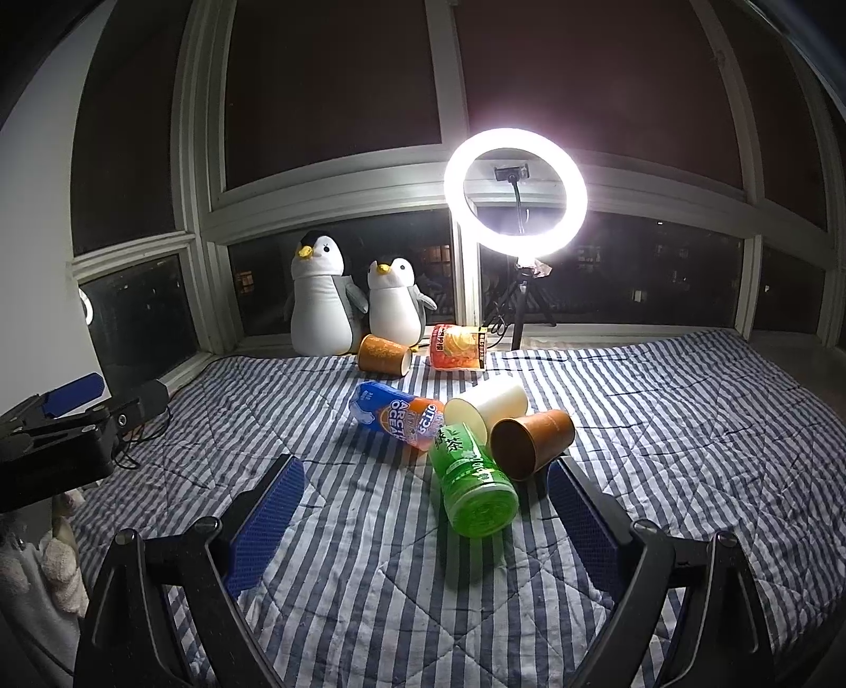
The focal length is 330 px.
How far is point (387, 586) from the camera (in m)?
0.242
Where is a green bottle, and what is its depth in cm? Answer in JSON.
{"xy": [480, 498], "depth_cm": 26.9}
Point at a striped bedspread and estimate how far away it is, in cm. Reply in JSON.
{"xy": [694, 431], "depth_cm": 35.6}
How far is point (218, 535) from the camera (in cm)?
6.5
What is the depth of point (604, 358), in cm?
59.8
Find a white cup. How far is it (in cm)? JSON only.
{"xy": [497, 397], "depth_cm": 40.2}
